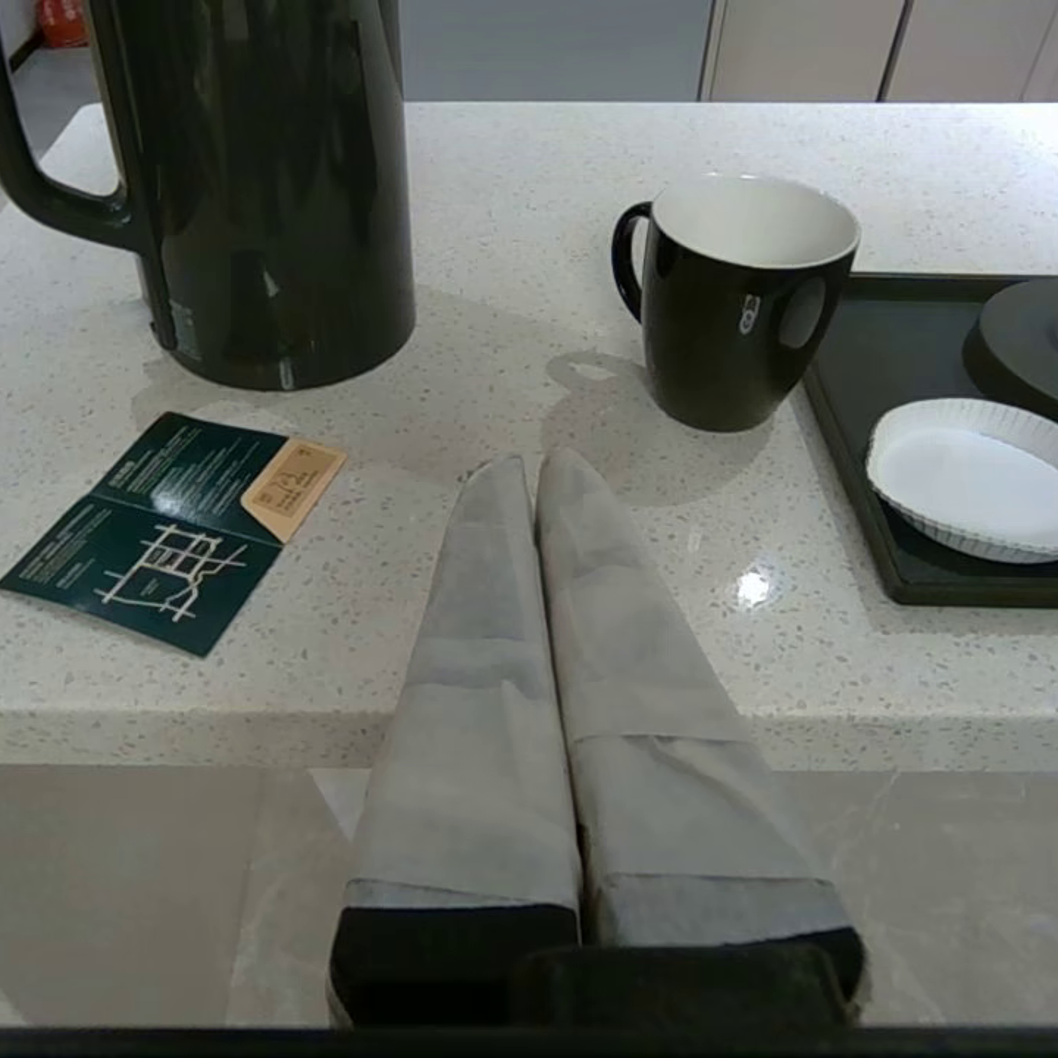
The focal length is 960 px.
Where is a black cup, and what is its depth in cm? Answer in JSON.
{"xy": [753, 240], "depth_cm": 45.3}
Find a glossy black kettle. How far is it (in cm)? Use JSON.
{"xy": [256, 207], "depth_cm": 42.8}
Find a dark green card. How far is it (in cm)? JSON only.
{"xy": [165, 545], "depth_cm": 40.5}
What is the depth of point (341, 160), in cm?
43.1
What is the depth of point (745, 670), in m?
0.362
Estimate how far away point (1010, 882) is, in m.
1.125
